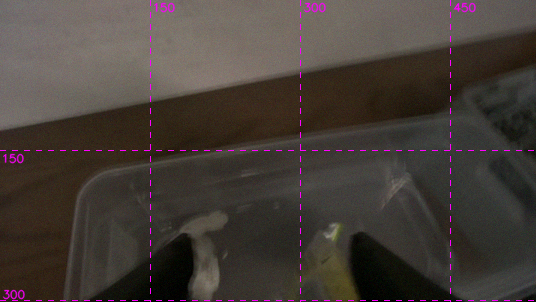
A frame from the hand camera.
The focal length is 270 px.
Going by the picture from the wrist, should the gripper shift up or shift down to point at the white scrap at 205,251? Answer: Down
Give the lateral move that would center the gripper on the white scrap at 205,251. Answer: Left 5.7 cm
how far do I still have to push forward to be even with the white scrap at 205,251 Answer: 10.9 cm
